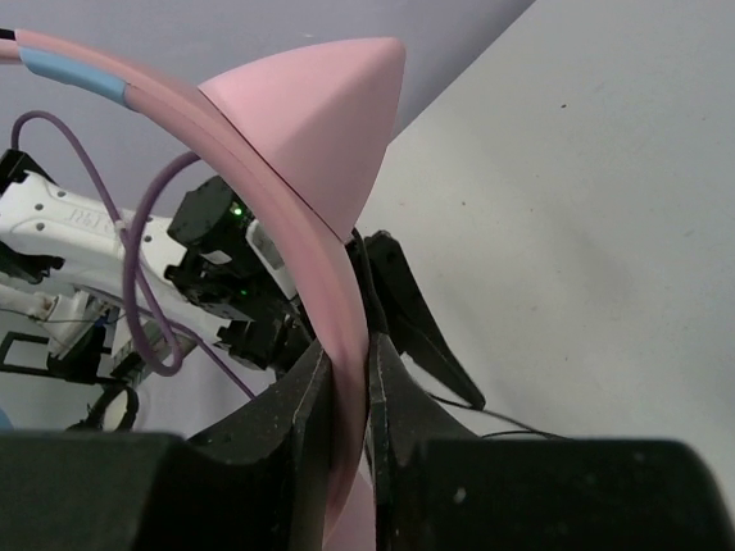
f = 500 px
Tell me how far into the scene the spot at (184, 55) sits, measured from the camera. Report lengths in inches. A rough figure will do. 29 inches
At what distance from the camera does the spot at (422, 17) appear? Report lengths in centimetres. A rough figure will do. 77 centimetres
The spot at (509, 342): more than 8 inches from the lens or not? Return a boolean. true
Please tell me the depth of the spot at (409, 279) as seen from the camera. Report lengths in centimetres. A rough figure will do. 33 centimetres
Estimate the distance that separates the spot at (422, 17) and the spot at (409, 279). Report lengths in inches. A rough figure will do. 23 inches
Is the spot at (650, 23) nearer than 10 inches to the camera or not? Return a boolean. false
